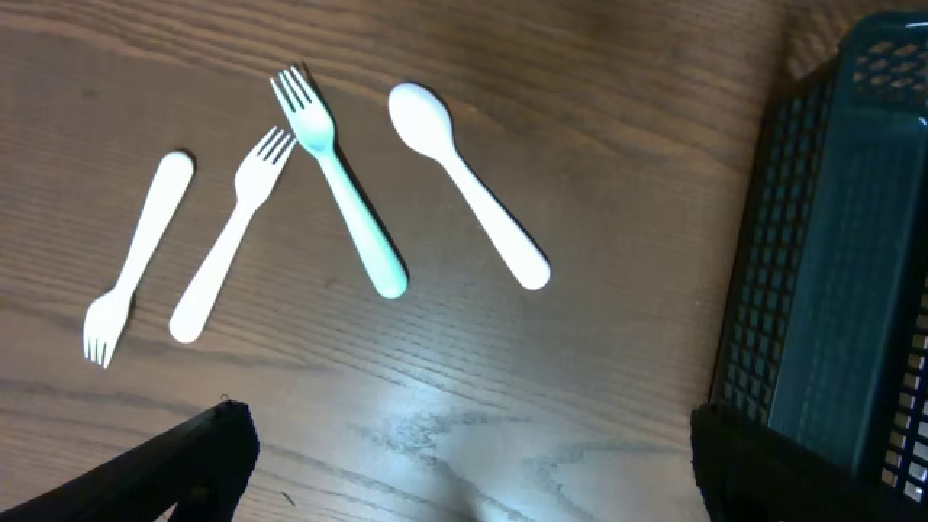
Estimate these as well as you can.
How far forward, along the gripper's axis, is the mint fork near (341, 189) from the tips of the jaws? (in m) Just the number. 0.228
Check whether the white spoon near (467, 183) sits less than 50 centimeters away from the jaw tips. yes
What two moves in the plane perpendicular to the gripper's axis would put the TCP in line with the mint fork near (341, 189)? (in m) left: 0.083 and down: 0.022
